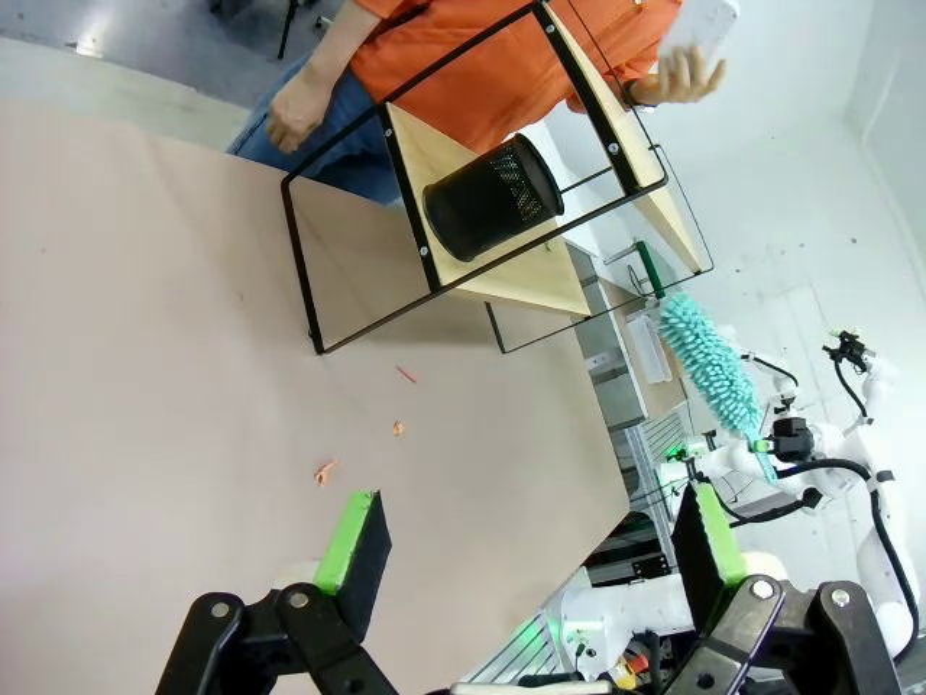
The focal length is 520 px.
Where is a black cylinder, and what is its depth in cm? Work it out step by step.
Location: (502, 194)
Endpoints: (435, 234), (547, 169)
Size in pixels = sqrt((547 - 435)^2 + (234 - 169)^2) = 129 px
Real size: about 10.7 cm
Distance from the camera = focal length * real size / size in pixels = 520 * 10.7 / 129 = 43.1 cm
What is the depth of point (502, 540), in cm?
72.9
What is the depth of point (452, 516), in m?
0.651
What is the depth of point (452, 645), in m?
0.545
